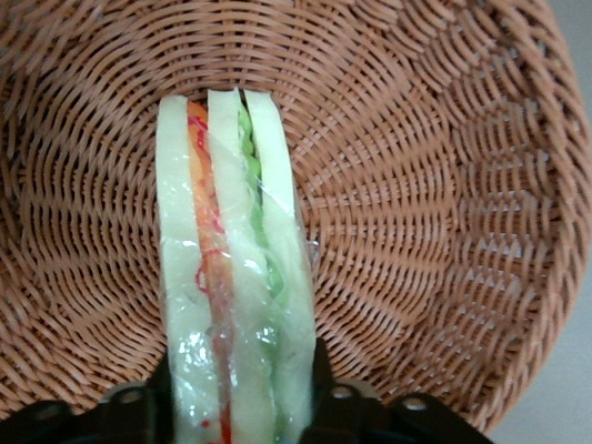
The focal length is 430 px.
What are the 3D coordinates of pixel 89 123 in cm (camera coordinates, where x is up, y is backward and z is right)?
(4.4, -19.7, -9.3)

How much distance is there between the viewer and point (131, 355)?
23.3 cm

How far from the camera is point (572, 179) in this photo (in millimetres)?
166

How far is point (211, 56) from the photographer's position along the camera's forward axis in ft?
0.641

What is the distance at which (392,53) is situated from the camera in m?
0.197

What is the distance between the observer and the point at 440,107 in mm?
203

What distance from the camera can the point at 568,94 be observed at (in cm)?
16.1

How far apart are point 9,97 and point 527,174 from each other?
222mm

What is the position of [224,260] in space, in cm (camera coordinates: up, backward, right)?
(-1.3, -14.1, -2.3)

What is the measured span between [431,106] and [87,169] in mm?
165

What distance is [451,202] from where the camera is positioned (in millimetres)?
216

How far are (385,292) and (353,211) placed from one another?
0.155 feet

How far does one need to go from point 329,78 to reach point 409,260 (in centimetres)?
9.9

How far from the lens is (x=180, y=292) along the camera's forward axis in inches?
5.38

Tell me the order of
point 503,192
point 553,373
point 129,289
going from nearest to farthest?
point 503,192 → point 129,289 → point 553,373

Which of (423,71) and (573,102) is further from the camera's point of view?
(423,71)

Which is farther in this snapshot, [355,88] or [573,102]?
[355,88]

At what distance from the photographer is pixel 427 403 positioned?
0.112m

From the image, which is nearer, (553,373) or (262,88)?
(262,88)

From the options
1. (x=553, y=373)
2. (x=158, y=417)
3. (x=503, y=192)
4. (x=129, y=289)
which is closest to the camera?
(x=158, y=417)

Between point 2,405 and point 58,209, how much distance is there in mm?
94

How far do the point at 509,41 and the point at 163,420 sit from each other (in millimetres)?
176

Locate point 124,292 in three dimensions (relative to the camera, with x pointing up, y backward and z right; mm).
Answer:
(-37, -224, -88)
